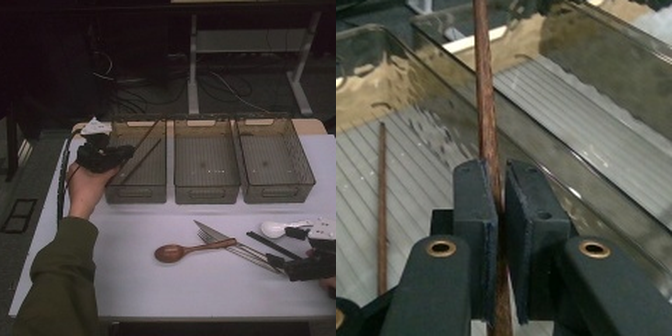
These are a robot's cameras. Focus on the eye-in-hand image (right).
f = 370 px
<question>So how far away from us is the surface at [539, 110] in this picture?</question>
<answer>Estimated at 356 mm.</answer>
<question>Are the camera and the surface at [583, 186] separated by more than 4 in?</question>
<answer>yep</answer>
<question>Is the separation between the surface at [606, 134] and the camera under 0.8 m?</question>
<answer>yep</answer>
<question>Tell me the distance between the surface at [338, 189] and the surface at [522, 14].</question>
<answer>Around 250 mm, point to point.</answer>
